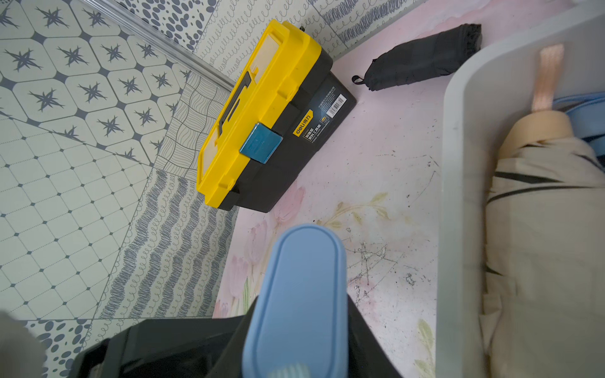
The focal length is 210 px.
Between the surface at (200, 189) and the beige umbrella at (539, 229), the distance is 46.1 cm.
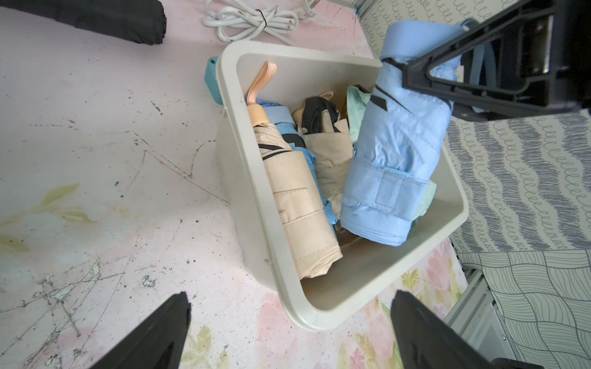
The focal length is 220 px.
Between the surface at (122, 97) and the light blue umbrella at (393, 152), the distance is 29.6 cm.
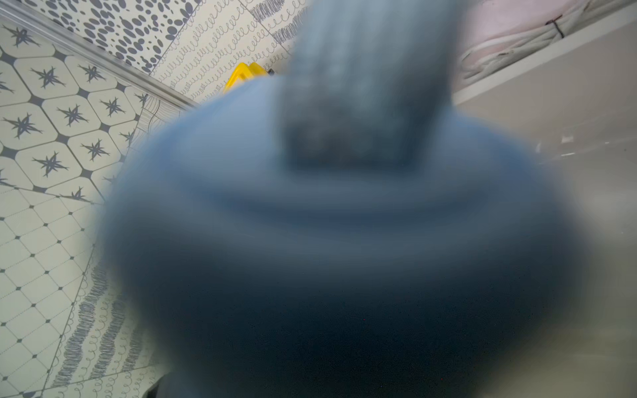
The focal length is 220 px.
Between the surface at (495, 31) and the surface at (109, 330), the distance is 93.4 cm.
